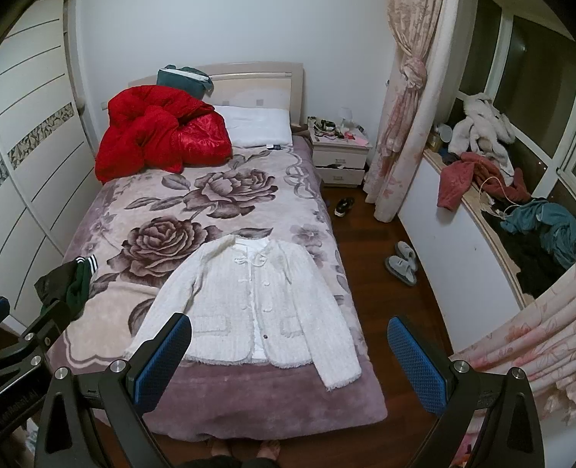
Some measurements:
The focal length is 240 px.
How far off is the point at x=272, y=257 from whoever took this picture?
About 0.94 m
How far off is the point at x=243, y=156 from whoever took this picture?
About 1.44 m
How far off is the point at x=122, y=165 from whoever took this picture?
About 1.25 m
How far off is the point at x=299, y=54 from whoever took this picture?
About 1.39 m
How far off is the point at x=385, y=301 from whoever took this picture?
About 1.30 m
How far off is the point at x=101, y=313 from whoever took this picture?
About 0.71 m
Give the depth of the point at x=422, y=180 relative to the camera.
About 1.36 m
